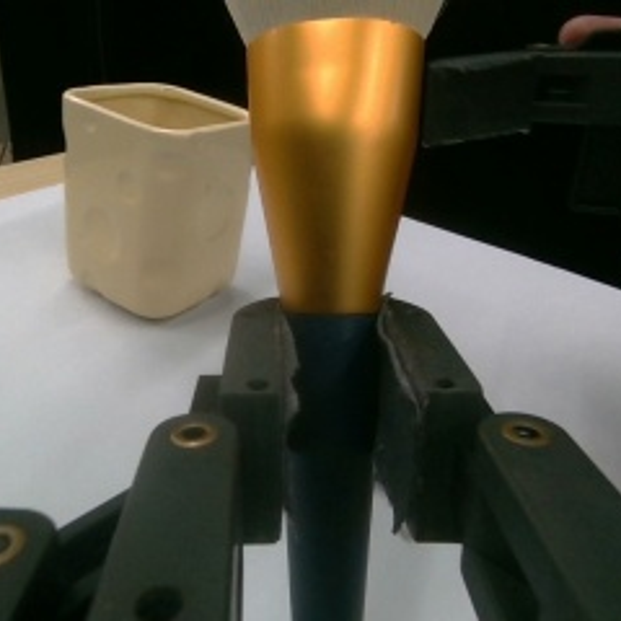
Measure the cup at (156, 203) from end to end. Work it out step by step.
Physical size: about 13.6 cm
Edges: (156, 84), (156, 316)
Size in the image = 316 - 84 = 232 px
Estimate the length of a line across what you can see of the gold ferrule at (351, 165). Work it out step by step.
Physical size: about 2.3 cm
Edges: (257, 165), (410, 165)
Size in the image = 410 - 257 = 153 px
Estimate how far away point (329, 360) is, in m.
0.08
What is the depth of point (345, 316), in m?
0.08
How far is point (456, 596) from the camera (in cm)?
20.3
